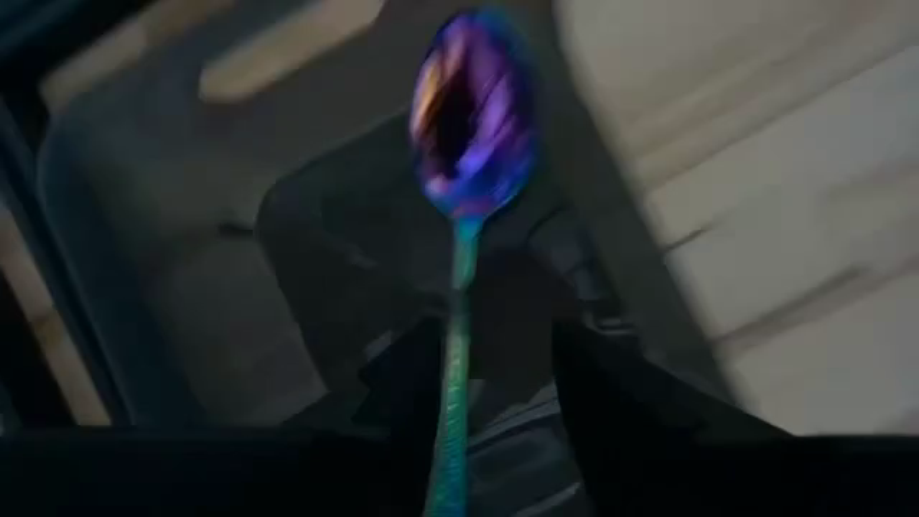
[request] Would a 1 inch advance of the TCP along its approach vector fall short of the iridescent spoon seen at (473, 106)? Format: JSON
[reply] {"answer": true}
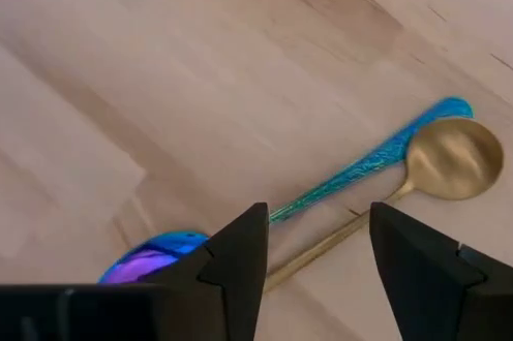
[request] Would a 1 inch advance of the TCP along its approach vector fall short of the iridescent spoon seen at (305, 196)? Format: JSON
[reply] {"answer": true}
